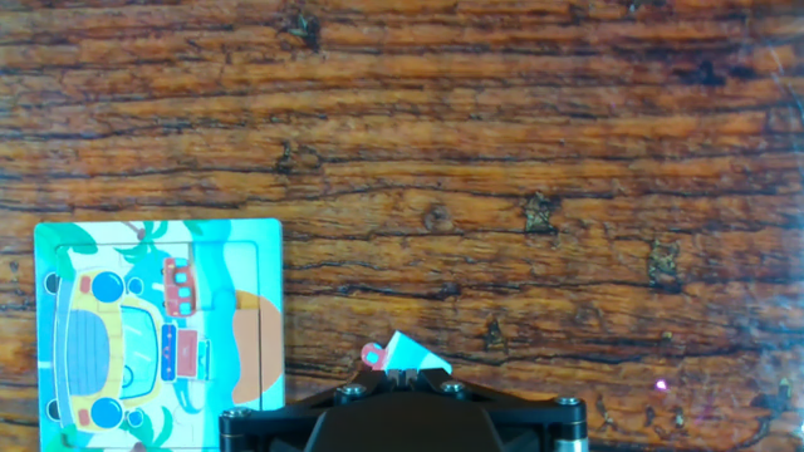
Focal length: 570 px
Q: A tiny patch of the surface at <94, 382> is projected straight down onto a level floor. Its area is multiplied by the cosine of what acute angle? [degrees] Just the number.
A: 1
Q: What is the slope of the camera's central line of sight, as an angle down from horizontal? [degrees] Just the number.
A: 87
